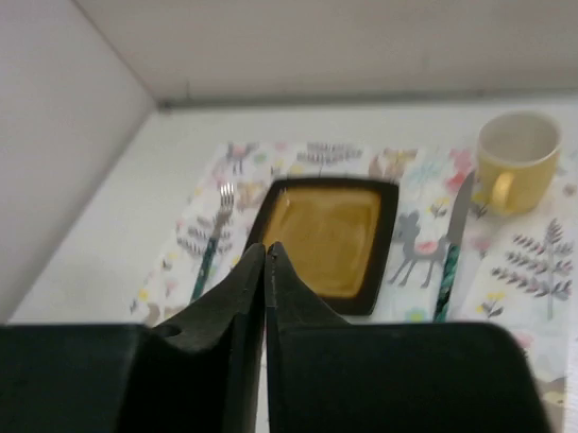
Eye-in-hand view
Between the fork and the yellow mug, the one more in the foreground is the yellow mug.
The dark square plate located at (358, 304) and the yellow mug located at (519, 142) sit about 25 centimeters from each other.
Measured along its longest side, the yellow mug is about 11 centimeters.
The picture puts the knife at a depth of 52 centimeters.
